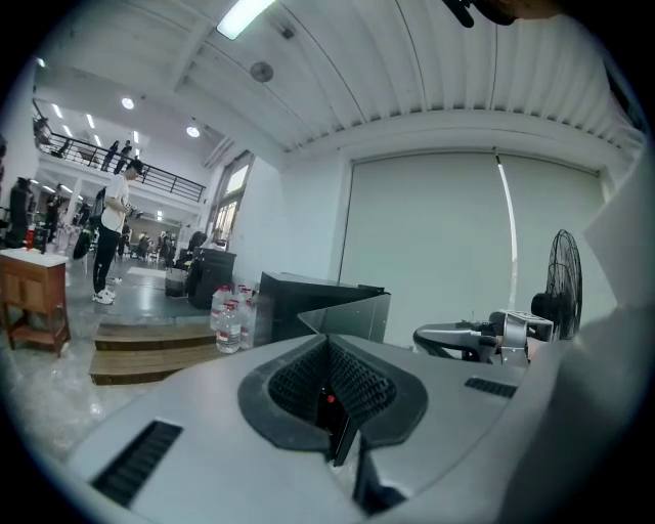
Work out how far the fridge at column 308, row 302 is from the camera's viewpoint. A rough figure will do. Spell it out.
Forty-eight centimetres
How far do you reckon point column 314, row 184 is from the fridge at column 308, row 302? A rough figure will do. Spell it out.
Two hundred four centimetres
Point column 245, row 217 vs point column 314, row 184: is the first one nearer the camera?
No
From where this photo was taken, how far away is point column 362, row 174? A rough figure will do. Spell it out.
Two hundred centimetres
